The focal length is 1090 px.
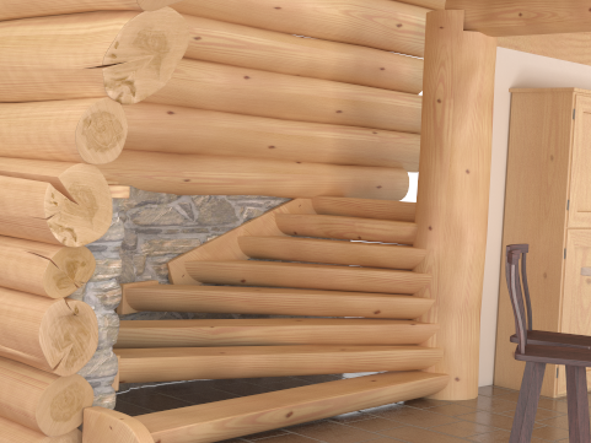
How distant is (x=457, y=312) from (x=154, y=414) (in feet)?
9.03

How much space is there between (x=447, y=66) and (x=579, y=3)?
1.15m

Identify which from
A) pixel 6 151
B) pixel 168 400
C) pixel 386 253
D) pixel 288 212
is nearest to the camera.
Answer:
pixel 6 151

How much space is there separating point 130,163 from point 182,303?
3.46ft

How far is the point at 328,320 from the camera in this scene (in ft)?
26.2

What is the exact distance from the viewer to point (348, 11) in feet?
29.3

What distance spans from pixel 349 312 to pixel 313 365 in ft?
2.56

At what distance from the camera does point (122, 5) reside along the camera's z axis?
5586 millimetres

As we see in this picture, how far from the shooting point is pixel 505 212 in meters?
8.73

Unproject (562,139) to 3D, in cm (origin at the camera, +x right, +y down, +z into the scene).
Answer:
(206, -64, 836)

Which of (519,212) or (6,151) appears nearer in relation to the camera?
(6,151)

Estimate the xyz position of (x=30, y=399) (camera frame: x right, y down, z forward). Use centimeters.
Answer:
(-143, 96, 596)

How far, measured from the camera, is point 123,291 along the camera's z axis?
7634mm

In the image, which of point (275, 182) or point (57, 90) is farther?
point (275, 182)

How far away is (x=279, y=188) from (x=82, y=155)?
299cm

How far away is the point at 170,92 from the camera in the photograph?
784 cm

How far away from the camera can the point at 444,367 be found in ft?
26.6

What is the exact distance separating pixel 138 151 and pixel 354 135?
2.13m

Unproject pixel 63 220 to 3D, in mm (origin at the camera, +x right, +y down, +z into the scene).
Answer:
(-1243, -7, 5886)

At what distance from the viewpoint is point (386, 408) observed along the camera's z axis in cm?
773

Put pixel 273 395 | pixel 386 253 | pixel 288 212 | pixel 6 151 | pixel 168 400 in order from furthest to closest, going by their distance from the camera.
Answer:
pixel 288 212 > pixel 386 253 > pixel 168 400 > pixel 273 395 > pixel 6 151

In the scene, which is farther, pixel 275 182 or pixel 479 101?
pixel 275 182

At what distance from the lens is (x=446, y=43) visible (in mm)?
8065
